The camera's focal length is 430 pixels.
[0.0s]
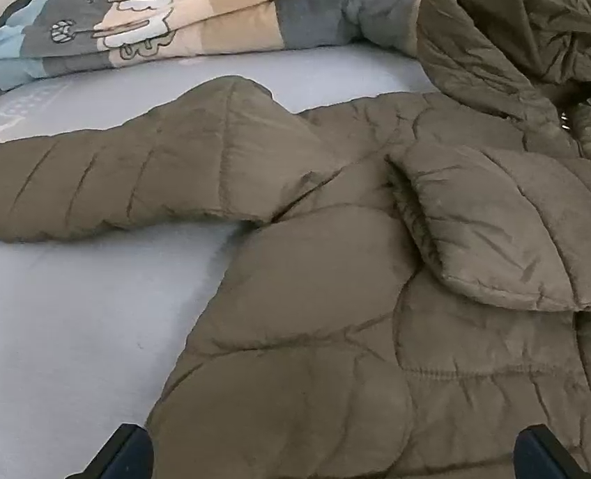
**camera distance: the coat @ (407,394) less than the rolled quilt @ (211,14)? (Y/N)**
Y

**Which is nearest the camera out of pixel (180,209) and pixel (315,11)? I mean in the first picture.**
pixel (180,209)

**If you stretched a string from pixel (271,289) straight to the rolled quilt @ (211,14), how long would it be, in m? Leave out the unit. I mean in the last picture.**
0.48

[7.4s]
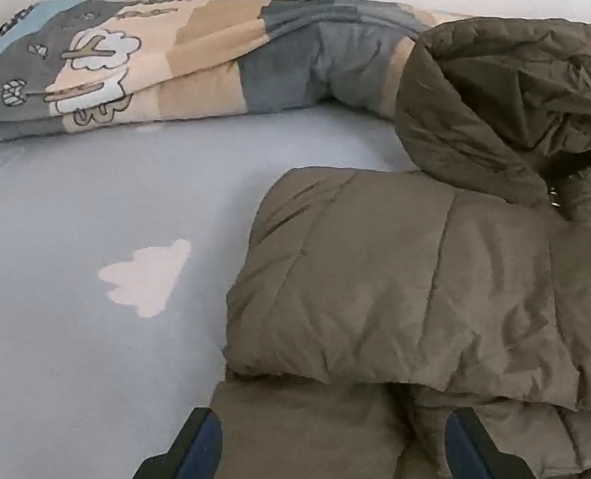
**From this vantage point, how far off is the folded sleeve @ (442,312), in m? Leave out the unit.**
0.19

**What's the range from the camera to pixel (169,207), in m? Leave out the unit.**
0.39

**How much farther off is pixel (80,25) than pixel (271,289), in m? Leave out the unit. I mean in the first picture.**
0.34

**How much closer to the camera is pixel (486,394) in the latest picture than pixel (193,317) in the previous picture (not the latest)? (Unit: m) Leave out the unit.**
0.09

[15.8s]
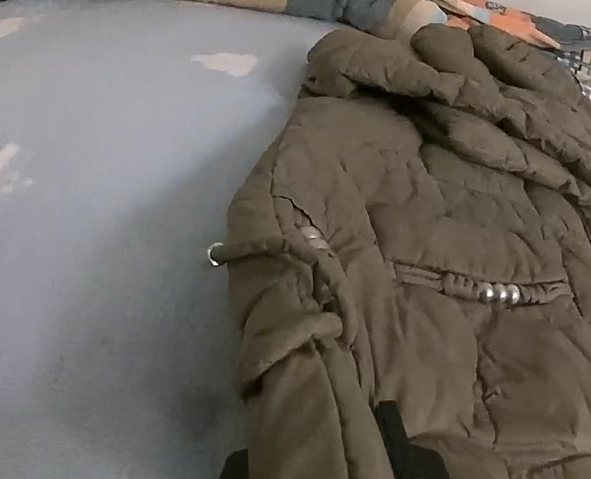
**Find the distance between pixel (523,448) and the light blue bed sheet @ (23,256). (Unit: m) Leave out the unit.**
0.27

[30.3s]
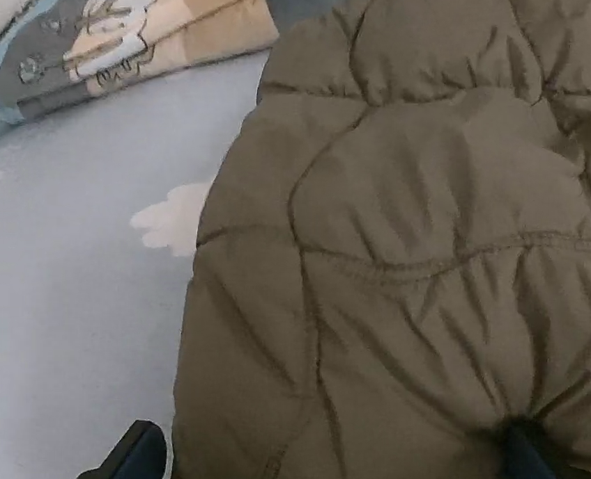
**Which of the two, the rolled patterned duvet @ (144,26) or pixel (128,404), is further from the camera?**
rolled patterned duvet @ (144,26)

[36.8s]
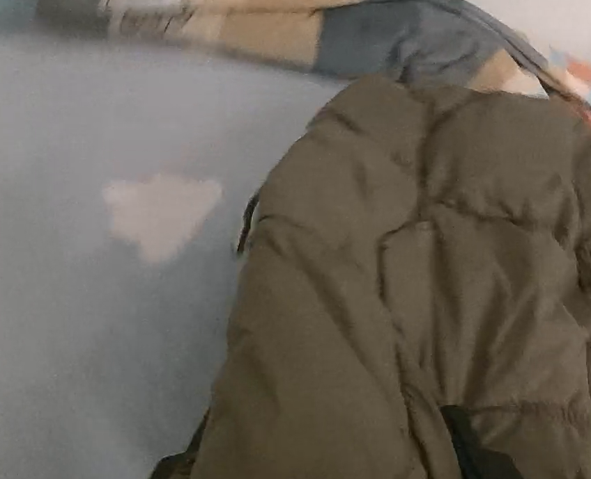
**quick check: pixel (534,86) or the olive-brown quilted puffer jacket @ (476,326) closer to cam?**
olive-brown quilted puffer jacket @ (476,326)

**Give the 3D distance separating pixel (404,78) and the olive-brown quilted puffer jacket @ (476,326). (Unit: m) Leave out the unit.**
0.40

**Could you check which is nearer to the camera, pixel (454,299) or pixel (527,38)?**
pixel (454,299)

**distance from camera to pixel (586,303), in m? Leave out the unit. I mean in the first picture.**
0.17

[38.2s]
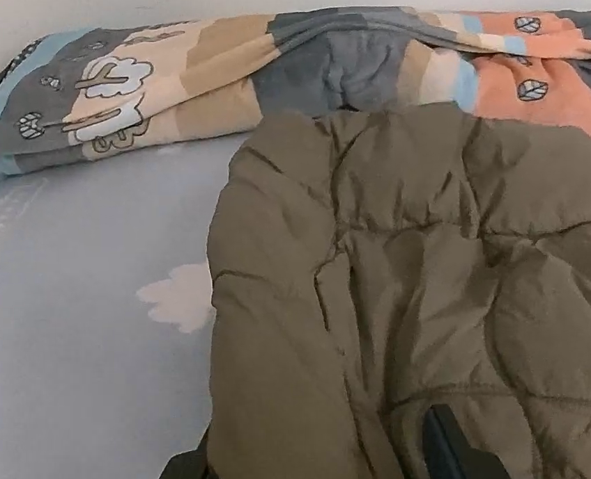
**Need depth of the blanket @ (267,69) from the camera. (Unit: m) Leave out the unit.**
0.51

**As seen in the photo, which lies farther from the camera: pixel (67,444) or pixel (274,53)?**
pixel (274,53)

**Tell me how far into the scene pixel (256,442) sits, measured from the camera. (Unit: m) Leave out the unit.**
0.10

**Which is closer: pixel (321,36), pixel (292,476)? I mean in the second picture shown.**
pixel (292,476)

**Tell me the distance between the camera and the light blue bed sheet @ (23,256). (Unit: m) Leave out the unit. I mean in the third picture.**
0.20

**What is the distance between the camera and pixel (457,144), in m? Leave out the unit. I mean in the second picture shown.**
0.36

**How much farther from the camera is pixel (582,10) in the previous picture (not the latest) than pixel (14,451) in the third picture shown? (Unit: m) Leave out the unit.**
0.51

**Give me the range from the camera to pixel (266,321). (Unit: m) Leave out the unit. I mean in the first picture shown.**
0.20

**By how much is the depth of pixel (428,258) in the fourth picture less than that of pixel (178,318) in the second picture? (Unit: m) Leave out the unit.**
0.17

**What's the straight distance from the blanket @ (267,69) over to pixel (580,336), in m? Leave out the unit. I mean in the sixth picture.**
0.48

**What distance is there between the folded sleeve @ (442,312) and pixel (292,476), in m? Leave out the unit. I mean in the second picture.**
0.10

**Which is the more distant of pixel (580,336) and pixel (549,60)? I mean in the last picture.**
pixel (549,60)

